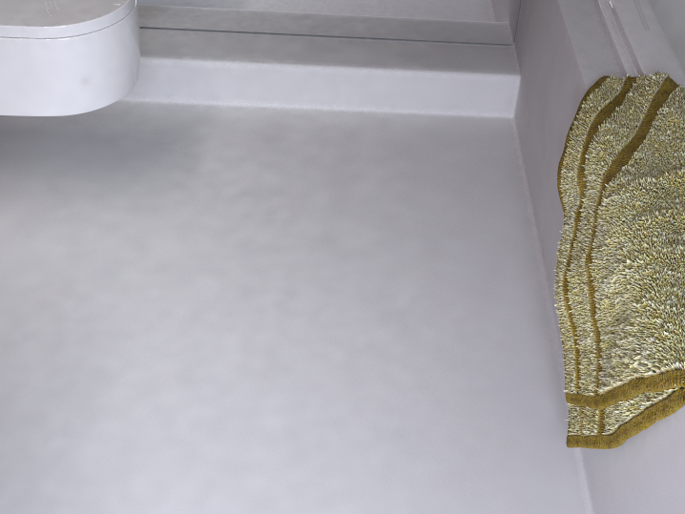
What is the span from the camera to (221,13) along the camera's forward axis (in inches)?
91.8

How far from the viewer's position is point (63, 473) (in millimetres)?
1444

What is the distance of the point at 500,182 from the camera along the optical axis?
2.08 metres

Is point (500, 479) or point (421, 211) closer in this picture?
point (500, 479)

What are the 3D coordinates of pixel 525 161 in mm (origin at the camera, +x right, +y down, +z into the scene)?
(461, -241, 2119)

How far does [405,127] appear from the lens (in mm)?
2262

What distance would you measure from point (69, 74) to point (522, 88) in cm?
111

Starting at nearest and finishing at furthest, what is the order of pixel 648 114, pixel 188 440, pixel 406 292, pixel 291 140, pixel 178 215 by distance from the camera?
pixel 648 114 → pixel 188 440 → pixel 406 292 → pixel 178 215 → pixel 291 140

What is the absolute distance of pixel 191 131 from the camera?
2230mm

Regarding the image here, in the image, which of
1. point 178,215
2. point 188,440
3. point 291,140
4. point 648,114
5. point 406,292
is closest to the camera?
point 648,114

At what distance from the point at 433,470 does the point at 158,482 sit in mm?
465

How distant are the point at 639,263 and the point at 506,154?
3.47 feet

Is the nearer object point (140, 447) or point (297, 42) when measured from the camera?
point (140, 447)

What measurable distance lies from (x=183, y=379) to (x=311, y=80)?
99 cm

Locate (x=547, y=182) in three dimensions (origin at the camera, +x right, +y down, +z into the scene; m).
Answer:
(0.45, -0.16, 1.85)

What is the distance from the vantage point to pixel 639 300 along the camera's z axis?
3.66ft

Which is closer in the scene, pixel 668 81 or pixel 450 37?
pixel 668 81

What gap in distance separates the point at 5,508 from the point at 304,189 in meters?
0.98

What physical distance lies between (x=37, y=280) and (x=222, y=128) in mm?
670

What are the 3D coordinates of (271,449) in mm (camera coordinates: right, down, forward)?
(-124, 337, 1480)

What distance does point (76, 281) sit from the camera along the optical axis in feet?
5.90

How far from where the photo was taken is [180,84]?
2.30m

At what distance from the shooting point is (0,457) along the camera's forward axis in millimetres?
1468
